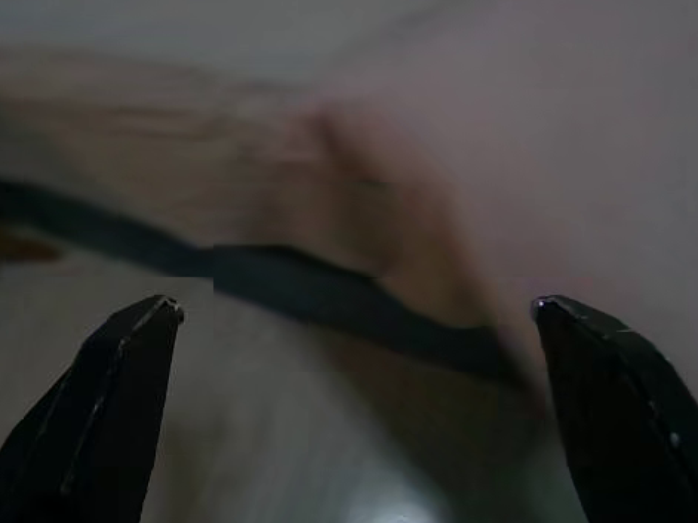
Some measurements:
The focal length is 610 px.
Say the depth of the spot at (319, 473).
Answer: ~74.8 cm
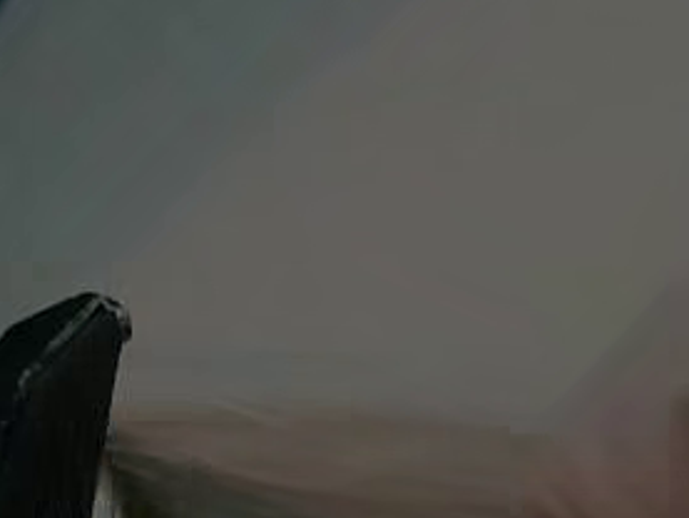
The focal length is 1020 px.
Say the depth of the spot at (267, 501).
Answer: ~52.3 cm
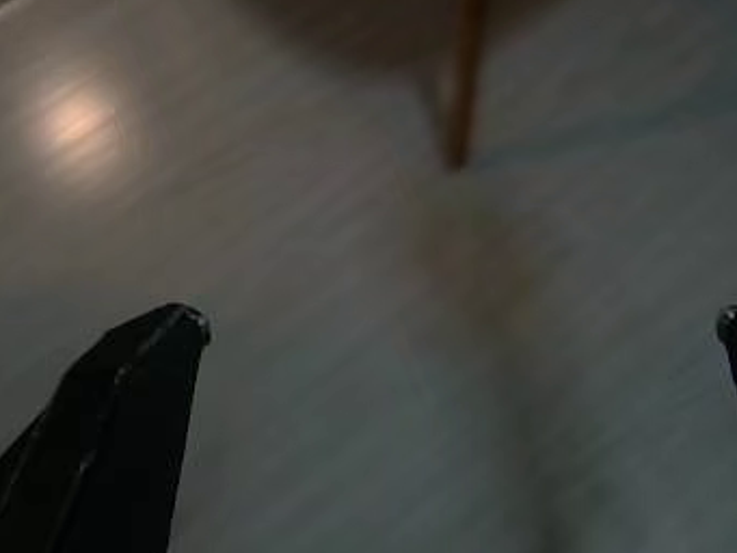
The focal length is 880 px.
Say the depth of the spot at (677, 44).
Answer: ~90.6 cm
